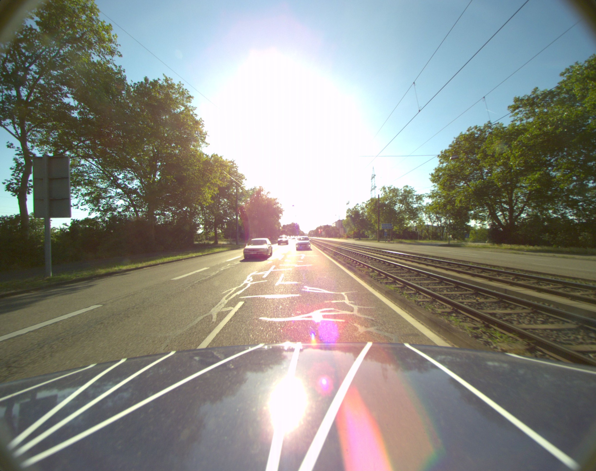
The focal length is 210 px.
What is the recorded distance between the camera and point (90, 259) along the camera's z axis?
15.0 metres

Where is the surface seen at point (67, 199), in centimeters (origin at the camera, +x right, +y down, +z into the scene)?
(-892, -145, 804)

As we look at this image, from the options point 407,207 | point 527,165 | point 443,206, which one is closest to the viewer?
point 527,165

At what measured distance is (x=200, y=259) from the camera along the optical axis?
16123 millimetres

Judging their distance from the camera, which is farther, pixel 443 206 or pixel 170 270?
pixel 443 206

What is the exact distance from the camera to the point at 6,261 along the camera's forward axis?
10.8 meters

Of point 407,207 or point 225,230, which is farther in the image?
point 407,207

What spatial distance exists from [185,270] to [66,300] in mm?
4917

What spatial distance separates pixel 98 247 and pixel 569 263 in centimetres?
3362

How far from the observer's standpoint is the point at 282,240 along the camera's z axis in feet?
124

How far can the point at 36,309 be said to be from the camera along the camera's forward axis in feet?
17.4

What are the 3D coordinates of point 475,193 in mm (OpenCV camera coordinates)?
(20580, -5109, 24395)

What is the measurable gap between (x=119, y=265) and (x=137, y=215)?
13.6 m

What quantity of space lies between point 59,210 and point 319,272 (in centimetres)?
1057

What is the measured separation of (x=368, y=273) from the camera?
30.2 feet

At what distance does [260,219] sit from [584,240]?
57207 millimetres

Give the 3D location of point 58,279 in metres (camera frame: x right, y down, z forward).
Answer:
(-9.95, 1.70, 8.63)

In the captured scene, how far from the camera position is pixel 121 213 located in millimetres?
22221

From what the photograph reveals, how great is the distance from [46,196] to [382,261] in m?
16.1

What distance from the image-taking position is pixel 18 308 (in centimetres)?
542

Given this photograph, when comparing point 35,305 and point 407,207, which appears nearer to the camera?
point 35,305

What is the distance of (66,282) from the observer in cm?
781

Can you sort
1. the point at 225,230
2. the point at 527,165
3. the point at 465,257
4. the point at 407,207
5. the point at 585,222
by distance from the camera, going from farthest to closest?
the point at 407,207
the point at 225,230
the point at 527,165
the point at 585,222
the point at 465,257
